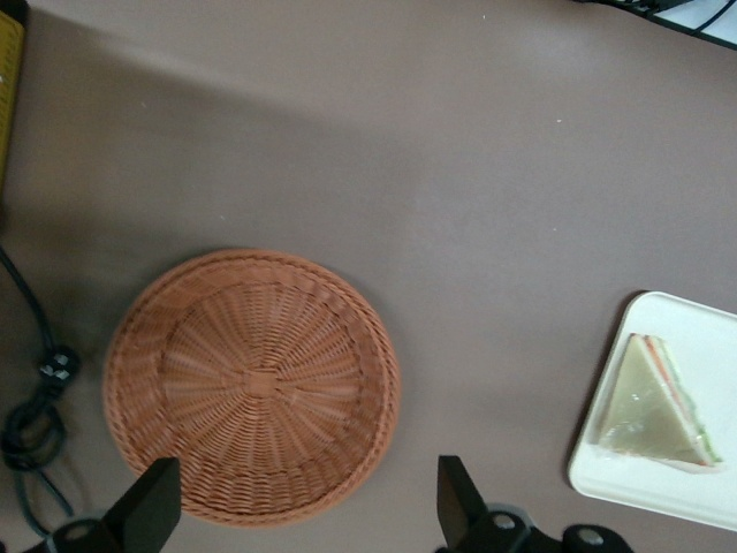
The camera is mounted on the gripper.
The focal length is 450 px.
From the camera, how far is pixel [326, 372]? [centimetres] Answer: 49.2
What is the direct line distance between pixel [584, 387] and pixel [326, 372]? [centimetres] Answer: 31.4
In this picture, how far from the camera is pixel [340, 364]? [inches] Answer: 19.4
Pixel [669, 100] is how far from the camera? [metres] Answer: 0.508
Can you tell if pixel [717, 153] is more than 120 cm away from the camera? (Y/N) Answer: N
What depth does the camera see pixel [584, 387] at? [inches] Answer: 21.3
